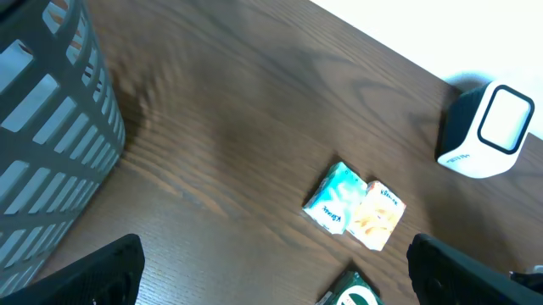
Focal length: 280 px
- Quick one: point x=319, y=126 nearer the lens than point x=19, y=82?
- No
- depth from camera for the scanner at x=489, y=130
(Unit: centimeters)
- 37.3 cm
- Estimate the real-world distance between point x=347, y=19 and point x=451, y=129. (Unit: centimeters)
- 23.7 cm
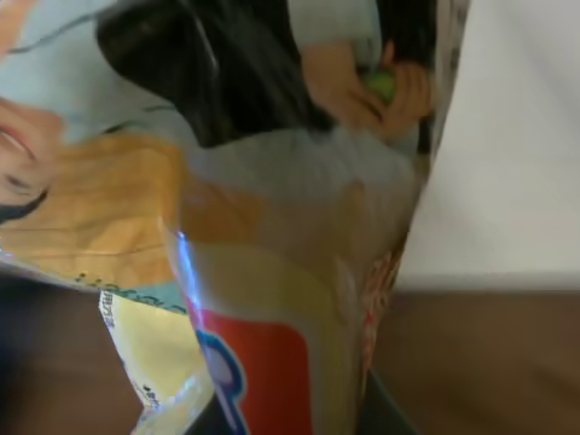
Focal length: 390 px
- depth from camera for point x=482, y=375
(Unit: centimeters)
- 29.2 cm
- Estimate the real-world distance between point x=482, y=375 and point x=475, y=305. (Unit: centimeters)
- 5.7 cm
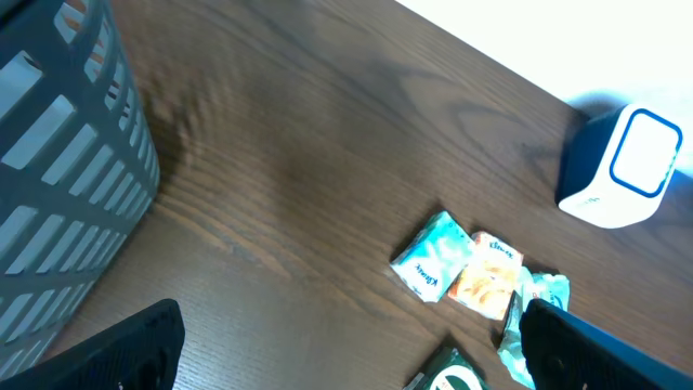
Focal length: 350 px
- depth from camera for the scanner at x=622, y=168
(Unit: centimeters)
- 37.3 cm
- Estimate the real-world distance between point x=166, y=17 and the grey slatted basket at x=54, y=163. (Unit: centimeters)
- 27.5 cm
